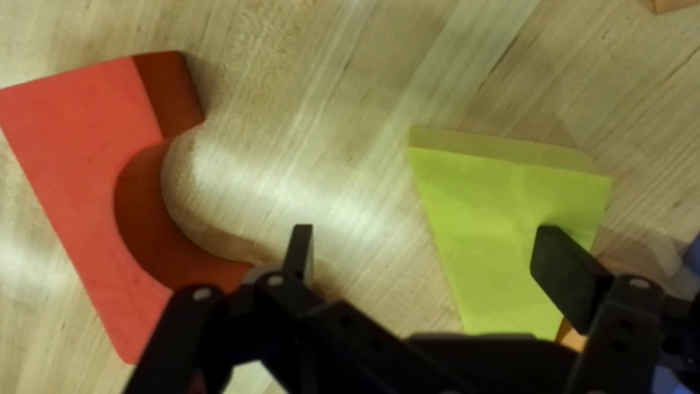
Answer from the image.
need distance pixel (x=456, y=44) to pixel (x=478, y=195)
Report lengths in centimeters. 6.7 cm
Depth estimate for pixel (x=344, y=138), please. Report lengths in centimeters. 19.5 cm
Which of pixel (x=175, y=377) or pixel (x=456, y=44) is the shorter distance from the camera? pixel (x=175, y=377)
